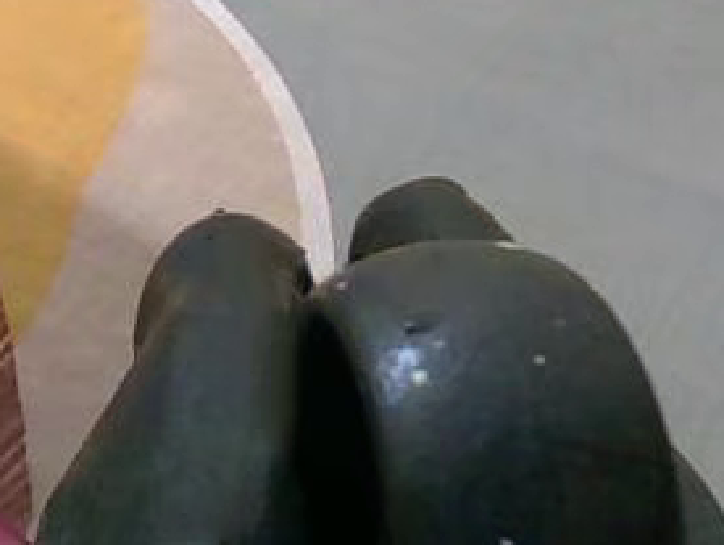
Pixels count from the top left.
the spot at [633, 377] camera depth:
7.3 cm
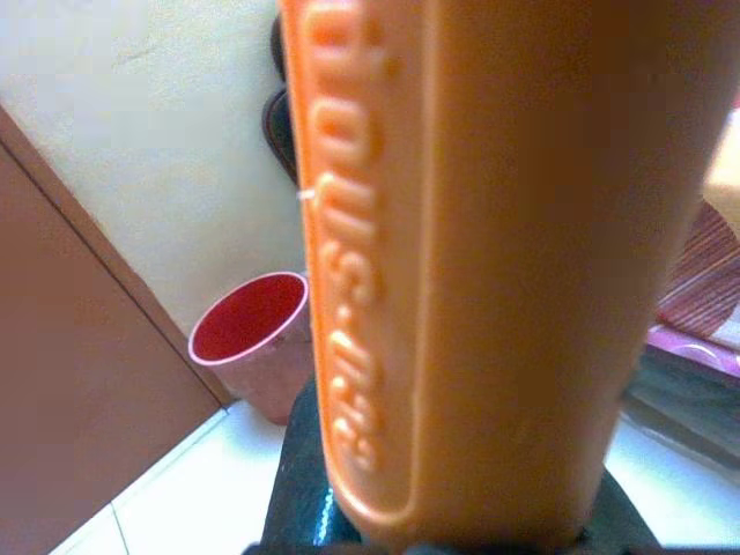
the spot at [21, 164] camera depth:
83.5 cm
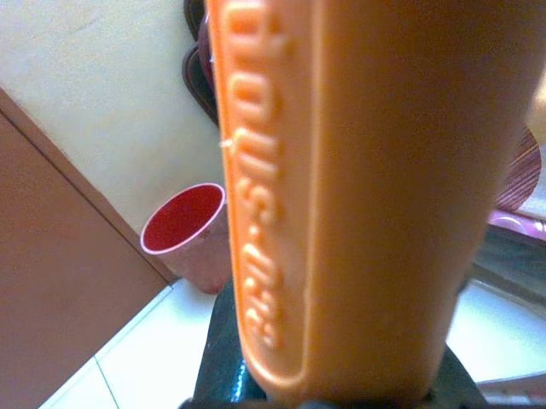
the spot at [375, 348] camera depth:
6.1 cm
